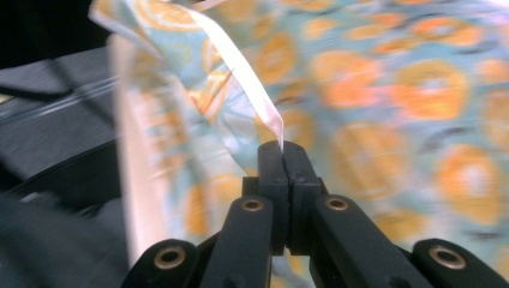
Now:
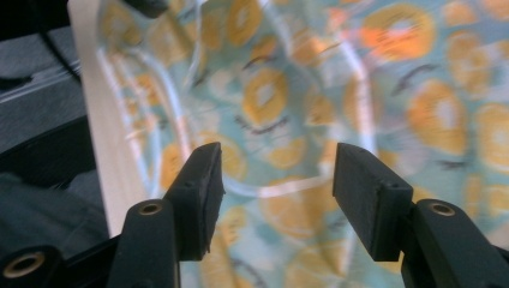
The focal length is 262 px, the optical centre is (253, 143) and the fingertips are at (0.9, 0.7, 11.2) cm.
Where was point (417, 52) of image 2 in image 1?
[448, 113]
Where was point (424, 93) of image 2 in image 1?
[452, 156]
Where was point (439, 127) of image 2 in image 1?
[470, 194]
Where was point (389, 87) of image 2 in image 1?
[415, 145]
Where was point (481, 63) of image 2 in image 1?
out of view
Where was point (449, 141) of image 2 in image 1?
[480, 209]
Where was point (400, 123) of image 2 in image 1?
[425, 183]
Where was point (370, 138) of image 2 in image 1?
[394, 196]
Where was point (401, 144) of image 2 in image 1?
[428, 208]
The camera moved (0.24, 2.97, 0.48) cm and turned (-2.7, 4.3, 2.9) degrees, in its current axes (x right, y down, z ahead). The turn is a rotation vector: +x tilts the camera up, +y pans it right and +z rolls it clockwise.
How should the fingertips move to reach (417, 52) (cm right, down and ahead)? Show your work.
Match in image 1: (448, 113)
Lens distortion: small
Corrected for the turn = (448, 113) rotated by (2.7, -4.3, -2.9) degrees = (418, 93)
Disparity in y = 93 - 52 = 41 px
Pixels from centre = 93 - 143 = -50 px
Depth = (focal length · move down - pixels from centre · move ahead) / disparity = (262 · 2.97 - (-50) · 0.48) / 41 = (778.14 - (-24)) / 41 = 802.14 / 41 = 19.6 cm
Right of the camera = (x - centre x) · depth / focal length = (417 - 253) · 19.6 / 262 = 12.3 cm
Down from the camera = (y - centre y) · depth / focal length = (52 - 143) · 19.6 / 262 = -6.8 cm
Offset = (right, down, depth) - fingertips = (12.3, -6.8, 19.6) - (0.9, 0.7, 11.2) = (11.4, -7.5, 8.4) cm
Between the fingers? no
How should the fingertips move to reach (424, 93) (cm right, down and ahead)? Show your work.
Match in image 1: (452, 156)
Lens distortion: small
Corrected for the turn = (452, 156) rotated by (2.7, -4.3, -2.9) degrees = (423, 134)
Disparity in y = 134 - 93 = 41 px
Pixels from centre = 134 - 143 = -9 px
Depth = (focal length · move down - pixels from centre · move ahead) / disparity = (262 · 2.97 - (-9) · 0.48) / 41 = (778.14 - (-4.32)) / 41 = 782.46 / 41 = 19.1 cm
Right of the camera = (x - centre x) · depth / focal length = (424 - 253) · 19.1 / 262 = 12.5 cm
Down from the camera = (y - centre y) · depth / focal length = (93 - 143) · 19.1 / 262 = -3.6 cm
Offset = (right, down, depth) - fingertips = (12.5, -3.6, 19.1) - (0.9, 0.7, 11.2) = (11.6, -4.3, 7.9) cm
Between the fingers? no
